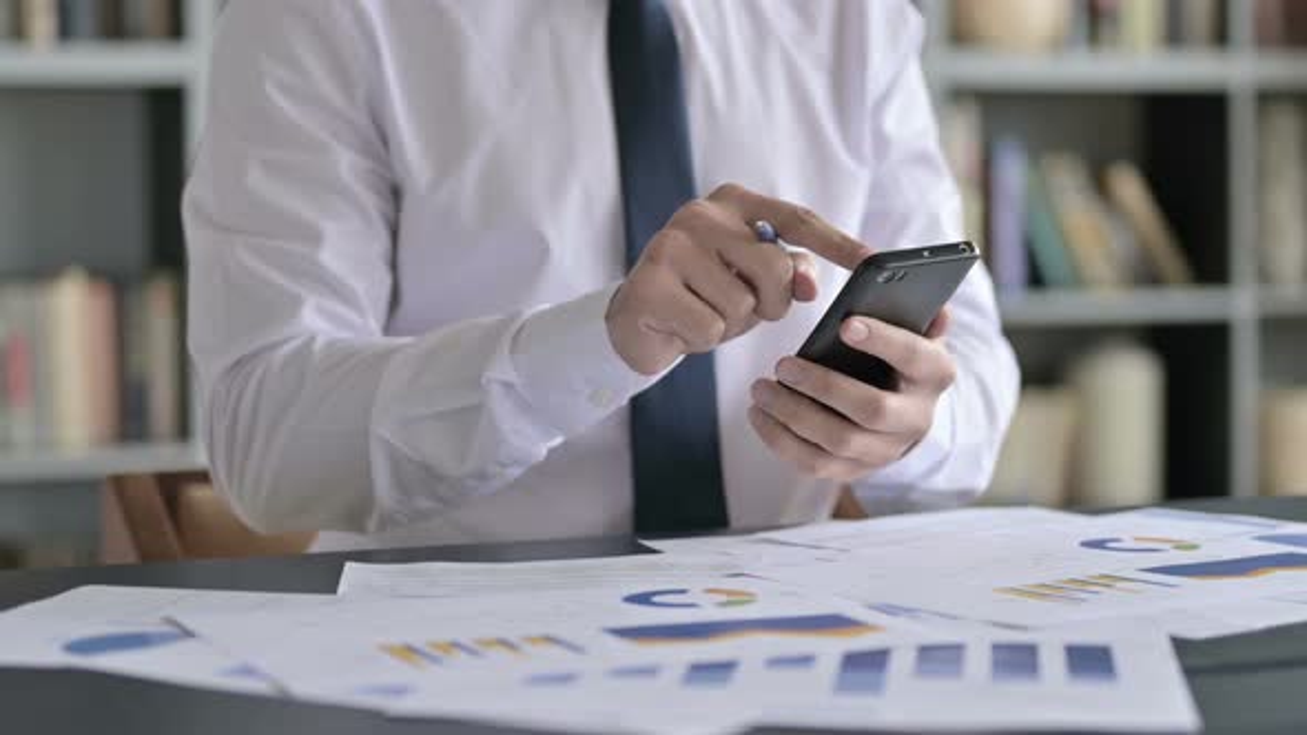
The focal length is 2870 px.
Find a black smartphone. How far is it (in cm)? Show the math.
Position in the image: (889, 302)
Endpoints: (818, 364), (969, 242)
Apparent span = √((969 − 818)² + (364 − 242)²) = 194 px
Real span ≈ 12.3 cm
Depth = focal length × real span ÷ apparent span = 2870 × 12.3 ÷ 194 = 182.0 cm
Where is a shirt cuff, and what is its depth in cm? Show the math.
Position in the image: (574, 364)
Endpoints: (559, 304), (590, 423)
Apparent span = √((590 − 559)² + (423 − 304)²) = 123 px
Real span ≈ 8.6 cm
Depth = focal length × real span ÷ apparent span = 2870 × 8.6 ÷ 123 = 200.7 cm
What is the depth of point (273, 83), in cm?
219.0
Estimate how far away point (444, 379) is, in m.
2.025
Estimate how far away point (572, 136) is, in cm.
225.3
